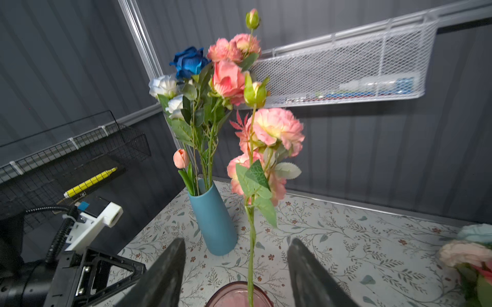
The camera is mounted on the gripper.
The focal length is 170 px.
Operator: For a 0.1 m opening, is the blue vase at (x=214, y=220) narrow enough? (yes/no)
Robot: yes
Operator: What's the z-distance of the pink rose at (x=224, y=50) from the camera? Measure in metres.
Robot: 0.327 m
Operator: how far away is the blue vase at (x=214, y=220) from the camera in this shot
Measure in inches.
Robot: 17.9 in
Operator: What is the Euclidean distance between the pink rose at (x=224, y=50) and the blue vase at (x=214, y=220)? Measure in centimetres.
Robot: 37.5 cm
